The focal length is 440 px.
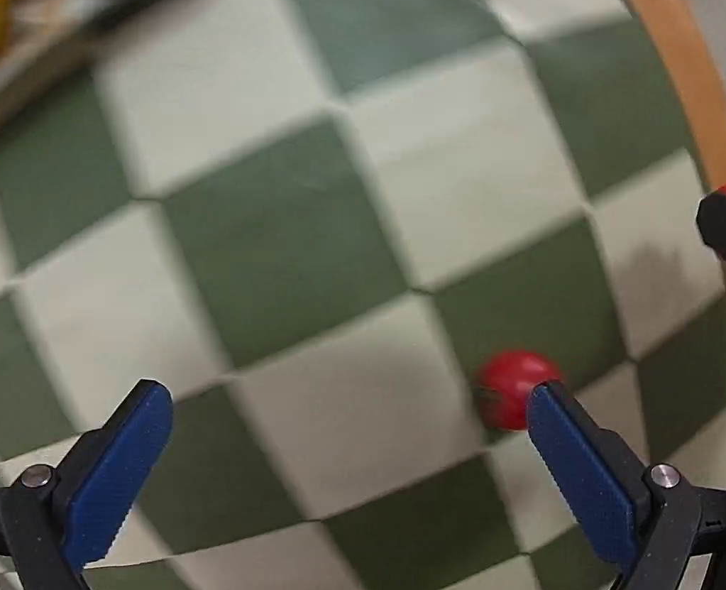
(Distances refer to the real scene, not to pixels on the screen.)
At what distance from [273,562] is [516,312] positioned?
166mm

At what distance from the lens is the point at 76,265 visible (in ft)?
0.513

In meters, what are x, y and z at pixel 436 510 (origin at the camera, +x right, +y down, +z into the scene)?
(0.035, 0.102, 0.185)

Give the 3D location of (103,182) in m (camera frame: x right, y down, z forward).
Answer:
(-0.107, -0.044, 0.152)

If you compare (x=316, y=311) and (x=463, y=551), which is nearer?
(x=316, y=311)

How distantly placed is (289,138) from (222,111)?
0.029 metres

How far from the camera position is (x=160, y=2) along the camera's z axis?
141mm

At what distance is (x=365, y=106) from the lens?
15.6cm

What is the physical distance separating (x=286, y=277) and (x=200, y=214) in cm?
4.2

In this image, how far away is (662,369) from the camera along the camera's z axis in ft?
0.607

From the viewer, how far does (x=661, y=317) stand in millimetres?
180

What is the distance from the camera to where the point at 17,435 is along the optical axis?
0.166 m

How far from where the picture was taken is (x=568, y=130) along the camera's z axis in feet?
0.535

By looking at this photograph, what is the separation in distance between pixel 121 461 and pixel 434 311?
125mm

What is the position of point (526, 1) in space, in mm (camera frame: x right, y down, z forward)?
(75, -129, 152)

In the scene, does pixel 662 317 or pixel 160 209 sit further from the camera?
pixel 662 317

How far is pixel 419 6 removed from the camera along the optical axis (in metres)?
0.151

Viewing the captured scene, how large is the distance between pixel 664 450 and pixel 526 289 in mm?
142

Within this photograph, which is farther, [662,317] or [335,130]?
[662,317]

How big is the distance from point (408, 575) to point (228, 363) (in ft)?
0.470

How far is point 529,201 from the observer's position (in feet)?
0.546
